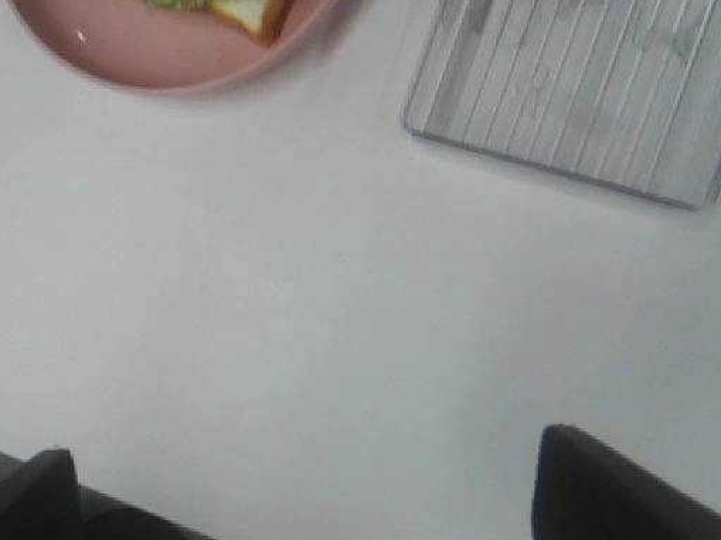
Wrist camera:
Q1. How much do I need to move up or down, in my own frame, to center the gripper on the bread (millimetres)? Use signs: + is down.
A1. -82

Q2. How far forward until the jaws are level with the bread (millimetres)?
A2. 281

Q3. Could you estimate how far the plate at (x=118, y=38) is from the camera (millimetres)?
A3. 390

